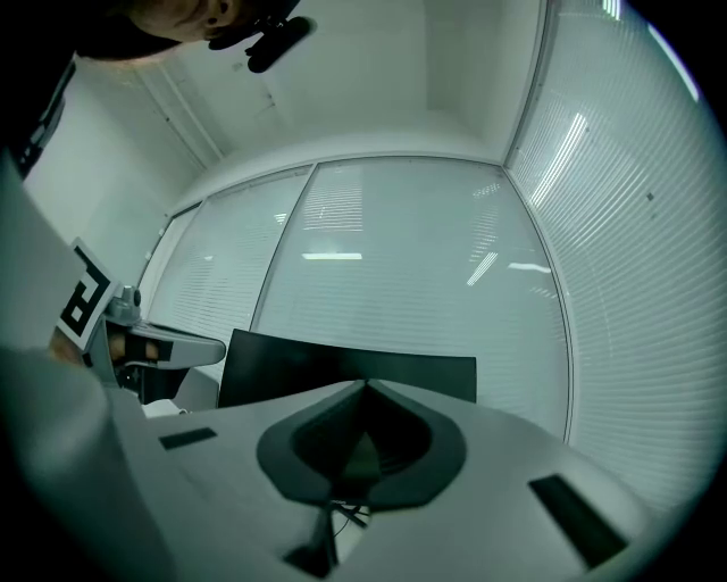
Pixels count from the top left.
Input: How far is the surface at 264,387 from where the picture was taken in cm?
Output: 31.9
Input: how far between the surface at 357,316 and the surface at 451,240
Measure in cm.
Output: 48.4
Input: What distance is the surface at 439,362 from the camera at in cm?
Output: 36.8
Input: Let me know the depth of the surface at 372,208. Measure in cm.
Output: 76.5
Input: Compute the norm of the vector from the surface at 416,140 to the surface at 264,387. Measure in cm.
Output: 161.8
